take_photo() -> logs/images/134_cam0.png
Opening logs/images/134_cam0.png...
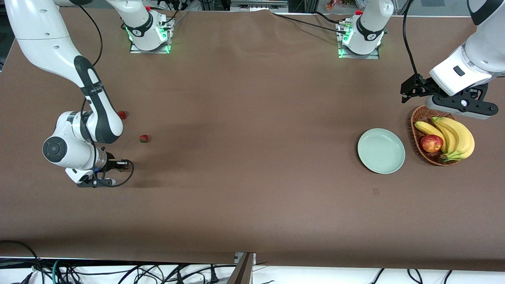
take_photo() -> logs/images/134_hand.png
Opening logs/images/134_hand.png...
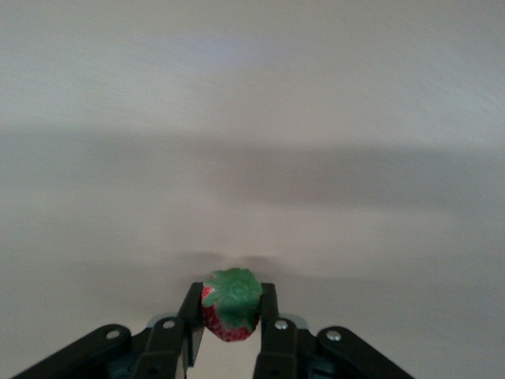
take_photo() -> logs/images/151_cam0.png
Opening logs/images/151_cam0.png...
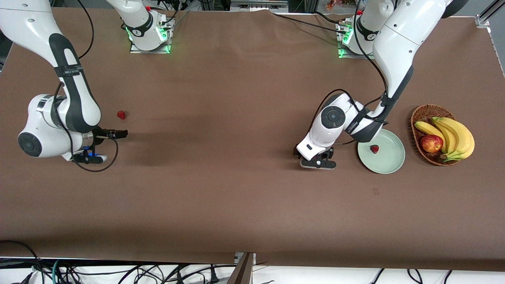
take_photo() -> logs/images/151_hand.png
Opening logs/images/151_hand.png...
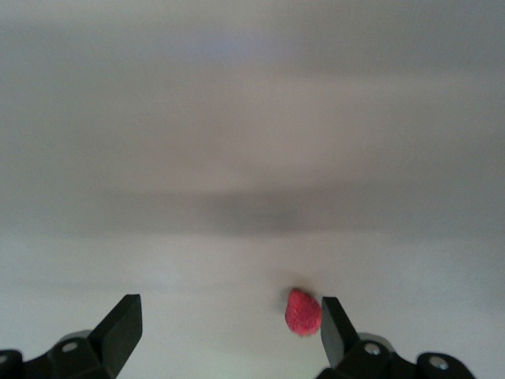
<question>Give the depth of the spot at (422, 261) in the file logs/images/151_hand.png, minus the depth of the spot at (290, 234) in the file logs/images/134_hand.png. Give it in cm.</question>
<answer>6.5</answer>
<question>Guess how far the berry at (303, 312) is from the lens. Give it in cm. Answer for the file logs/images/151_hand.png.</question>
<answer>24.6</answer>
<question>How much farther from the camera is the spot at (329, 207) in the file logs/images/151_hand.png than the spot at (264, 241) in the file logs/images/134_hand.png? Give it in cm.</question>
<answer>4.2</answer>
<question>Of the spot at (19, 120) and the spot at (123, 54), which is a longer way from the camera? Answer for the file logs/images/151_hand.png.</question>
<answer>spot at (19, 120)</answer>
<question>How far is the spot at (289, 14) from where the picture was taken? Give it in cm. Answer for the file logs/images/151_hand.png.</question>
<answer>14.3</answer>
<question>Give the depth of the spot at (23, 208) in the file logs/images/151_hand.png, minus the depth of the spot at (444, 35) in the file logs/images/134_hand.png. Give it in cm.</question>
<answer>9.3</answer>
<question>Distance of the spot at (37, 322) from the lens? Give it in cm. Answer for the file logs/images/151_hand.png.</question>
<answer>33.3</answer>
